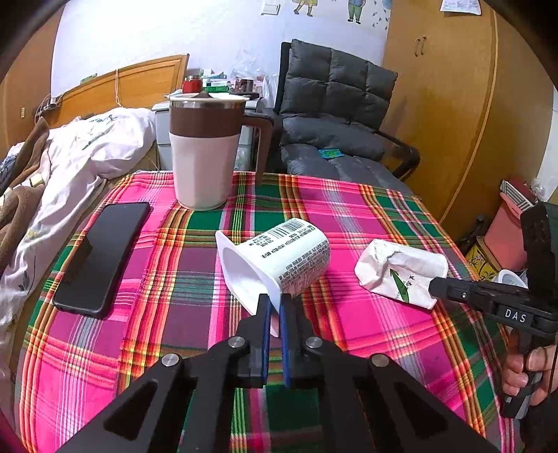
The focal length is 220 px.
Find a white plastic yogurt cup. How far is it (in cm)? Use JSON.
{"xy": [279, 257], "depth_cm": 12.3}
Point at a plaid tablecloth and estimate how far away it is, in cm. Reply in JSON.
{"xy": [146, 313], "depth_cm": 14.5}
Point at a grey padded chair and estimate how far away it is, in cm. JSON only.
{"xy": [334, 125], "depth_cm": 67.0}
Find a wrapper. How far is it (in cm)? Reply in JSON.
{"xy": [400, 272], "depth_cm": 18.0}
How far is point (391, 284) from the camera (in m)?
0.18
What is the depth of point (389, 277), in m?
0.19
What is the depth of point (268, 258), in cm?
12.0
